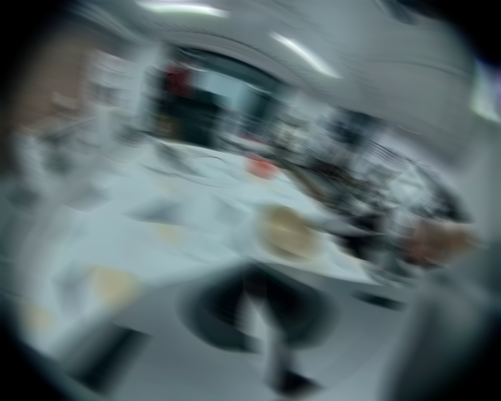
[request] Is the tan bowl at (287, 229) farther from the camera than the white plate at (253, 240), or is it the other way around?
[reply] tan bowl
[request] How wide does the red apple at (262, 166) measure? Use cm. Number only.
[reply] 7.5
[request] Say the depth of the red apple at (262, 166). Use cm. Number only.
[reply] 42.7
